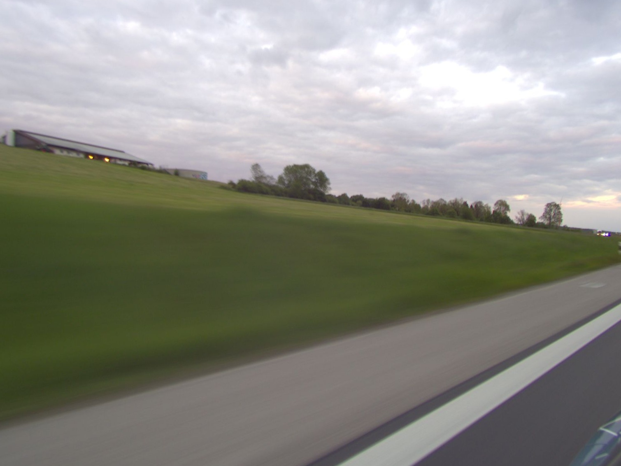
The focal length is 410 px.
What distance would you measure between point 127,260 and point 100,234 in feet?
4.45

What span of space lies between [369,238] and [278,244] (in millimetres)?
4401

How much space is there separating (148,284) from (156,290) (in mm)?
305

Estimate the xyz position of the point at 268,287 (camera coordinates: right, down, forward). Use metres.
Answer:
(-0.80, 0.98, 7.65)

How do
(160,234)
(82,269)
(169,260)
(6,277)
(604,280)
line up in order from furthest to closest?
(604,280) > (160,234) > (169,260) > (82,269) > (6,277)

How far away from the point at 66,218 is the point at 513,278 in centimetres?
1096

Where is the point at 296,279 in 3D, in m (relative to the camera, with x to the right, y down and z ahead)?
(-0.30, 0.91, 8.32)

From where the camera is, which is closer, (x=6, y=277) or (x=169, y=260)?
(x=6, y=277)

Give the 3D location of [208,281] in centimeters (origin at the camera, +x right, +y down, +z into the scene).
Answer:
(-199, 90, 781)

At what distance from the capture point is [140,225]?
9672 mm

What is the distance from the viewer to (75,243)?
7.73 m

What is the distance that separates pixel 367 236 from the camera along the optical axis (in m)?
14.1

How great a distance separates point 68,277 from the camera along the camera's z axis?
639cm

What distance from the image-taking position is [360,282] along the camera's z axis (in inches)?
364

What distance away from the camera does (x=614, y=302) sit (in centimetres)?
889

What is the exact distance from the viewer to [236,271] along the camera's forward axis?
8.65 metres

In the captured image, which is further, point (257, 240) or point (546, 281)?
point (546, 281)

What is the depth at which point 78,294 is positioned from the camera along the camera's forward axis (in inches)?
244

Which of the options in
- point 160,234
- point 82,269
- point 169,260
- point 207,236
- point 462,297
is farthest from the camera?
point 207,236

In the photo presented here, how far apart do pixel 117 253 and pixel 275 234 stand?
437 centimetres

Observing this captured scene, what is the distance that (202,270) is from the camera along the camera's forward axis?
7869mm

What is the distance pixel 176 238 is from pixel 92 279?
320 cm

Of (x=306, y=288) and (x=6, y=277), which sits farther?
(x=306, y=288)
